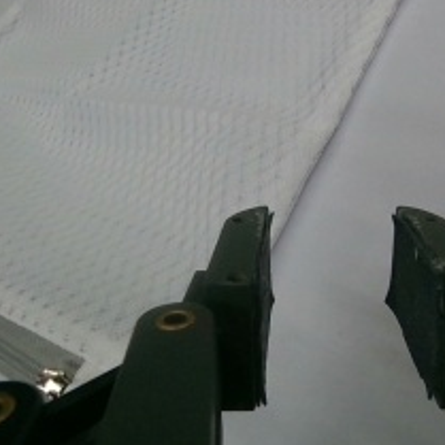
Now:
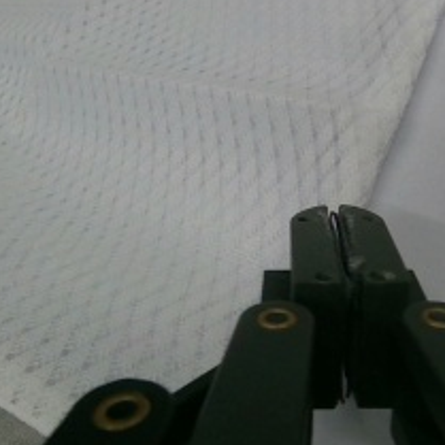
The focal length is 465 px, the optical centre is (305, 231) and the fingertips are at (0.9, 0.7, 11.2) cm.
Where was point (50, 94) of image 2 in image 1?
[74, 122]
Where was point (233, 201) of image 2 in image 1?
[204, 199]
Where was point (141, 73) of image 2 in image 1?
[146, 108]
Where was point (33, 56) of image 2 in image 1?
[63, 95]
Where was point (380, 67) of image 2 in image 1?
[319, 101]
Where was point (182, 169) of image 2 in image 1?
[170, 177]
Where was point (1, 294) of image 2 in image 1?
[30, 262]
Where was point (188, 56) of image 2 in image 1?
[182, 92]
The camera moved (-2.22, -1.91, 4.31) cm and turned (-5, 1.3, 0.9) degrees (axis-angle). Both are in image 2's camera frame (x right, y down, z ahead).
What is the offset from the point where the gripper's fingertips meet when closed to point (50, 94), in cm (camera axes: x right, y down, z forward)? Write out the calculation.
Match in image 1: (74, 122)
Lens distortion: small, but there's too little parallax to triangulate reliably
Depth ≈ 18.8 cm
Right of the camera = (x − centre x) × depth / focal length = (50 − 305) × 18.8 / 465 = -10.3 cm
Down from the camera = (y − centre y) × depth / focal length = (94 − 231) × 18.8 / 465 = -5.5 cm
From the fingertips = (right, down, depth) − fingertips = (-10.3, -5.5, 18.8) − (0.9, 0.7, 11.2) = (-11.2, -6.2, 7.6) cm
Between the fingers? no
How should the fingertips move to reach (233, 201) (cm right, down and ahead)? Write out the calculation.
Match in image 1: (204, 199)
Lens distortion: small
Corrected for the turn = (204, 199) rotated by (5, -1.3, -0.9) degrees = (191, 159)
Shift in x = 191 − 233 = -42 px
Pixels from centre = 191 − 305 = -114 px
Depth = (focal length × move right − pixels from centre × move ahead) / shift = (465 × (-2.22) − (-114) × 4.31) / (-42) = (-1032.3 − (-491.34)) / (-42) = -540.96 / (-42) = 12.9 cm
Right of the camera = (x − centre x) × depth / focal length = (233 − 305) × 12.9 / 465 = -2.0 cm
Down from the camera = (y − centre y) × depth / focal length = (201 − 231) × 12.9 / 465 = -0.8 cm
From the fingertips = (right, down, depth) − fingertips = (-2.0, -0.8, 12.9) − (0.9, 0.7, 11.2) = (-2.9, -1.5, 1.7) cm
Between the fingers? no
